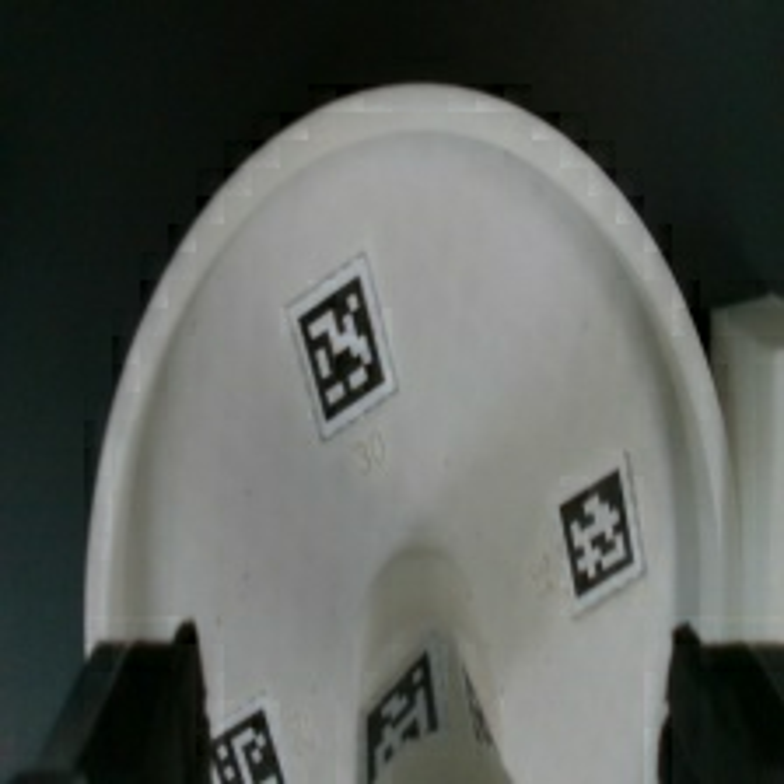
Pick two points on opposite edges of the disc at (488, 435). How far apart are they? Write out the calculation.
Physical size ≈ 17.4 cm
Opposite edges: (110, 435), (719, 435)
Size in pixels = 719 - 110 = 609 px
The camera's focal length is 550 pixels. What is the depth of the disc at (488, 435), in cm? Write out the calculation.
Distance from the camera = focal length · physical size / size in pixels = 550 · 17.4 / 609 = 15.7 cm
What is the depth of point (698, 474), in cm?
16.9
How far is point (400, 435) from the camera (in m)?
0.170
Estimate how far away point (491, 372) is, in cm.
16.8
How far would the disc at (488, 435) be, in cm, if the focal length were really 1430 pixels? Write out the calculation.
Distance from the camera = focal length · physical size / size in pixels = 1430 · 17.4 / 609 = 40.9 cm
